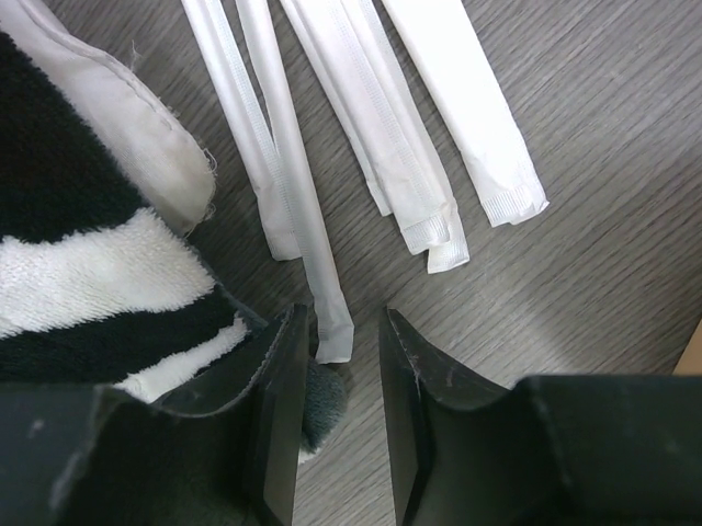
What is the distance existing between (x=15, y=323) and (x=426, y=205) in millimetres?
116

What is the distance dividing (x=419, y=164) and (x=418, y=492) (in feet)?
0.317

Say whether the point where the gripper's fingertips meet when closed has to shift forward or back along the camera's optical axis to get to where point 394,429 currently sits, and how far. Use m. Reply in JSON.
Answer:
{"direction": "back", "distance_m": 0.050}

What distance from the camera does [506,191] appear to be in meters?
0.139

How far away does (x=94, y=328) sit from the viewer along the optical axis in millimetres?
116

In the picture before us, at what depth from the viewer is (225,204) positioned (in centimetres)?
15.4

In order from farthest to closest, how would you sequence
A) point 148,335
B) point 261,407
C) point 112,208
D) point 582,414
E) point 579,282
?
point 579,282 → point 148,335 → point 112,208 → point 261,407 → point 582,414

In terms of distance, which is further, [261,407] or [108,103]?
[108,103]

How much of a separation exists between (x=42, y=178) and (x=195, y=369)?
7.3 centimetres

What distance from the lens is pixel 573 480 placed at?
30 millimetres

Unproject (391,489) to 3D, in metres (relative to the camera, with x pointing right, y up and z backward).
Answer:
(0.016, -0.089, -0.170)

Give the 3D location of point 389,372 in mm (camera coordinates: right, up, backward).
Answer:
(10, -27, -109)

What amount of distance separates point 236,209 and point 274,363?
77 mm

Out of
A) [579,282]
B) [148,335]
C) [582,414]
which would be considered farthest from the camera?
[579,282]

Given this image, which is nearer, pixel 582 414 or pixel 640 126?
pixel 582 414

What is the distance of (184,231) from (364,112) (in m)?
0.066

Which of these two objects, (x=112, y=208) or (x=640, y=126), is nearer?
(x=112, y=208)

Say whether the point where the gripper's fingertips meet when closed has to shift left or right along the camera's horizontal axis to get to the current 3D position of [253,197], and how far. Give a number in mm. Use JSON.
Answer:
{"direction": "left", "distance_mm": 31}

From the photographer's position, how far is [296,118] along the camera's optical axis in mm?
144

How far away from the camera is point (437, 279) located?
0.495 feet

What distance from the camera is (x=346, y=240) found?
0.151 metres

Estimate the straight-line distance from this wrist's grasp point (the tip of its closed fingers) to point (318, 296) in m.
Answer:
0.013

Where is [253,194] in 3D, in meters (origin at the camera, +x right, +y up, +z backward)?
(-0.035, 0.025, -0.152)

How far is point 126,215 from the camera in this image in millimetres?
97

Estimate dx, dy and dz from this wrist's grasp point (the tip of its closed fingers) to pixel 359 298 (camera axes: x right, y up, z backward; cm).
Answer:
(0.6, 0.6, -0.6)

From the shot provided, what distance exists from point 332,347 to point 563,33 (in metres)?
0.127

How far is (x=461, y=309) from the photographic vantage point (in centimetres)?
15.2
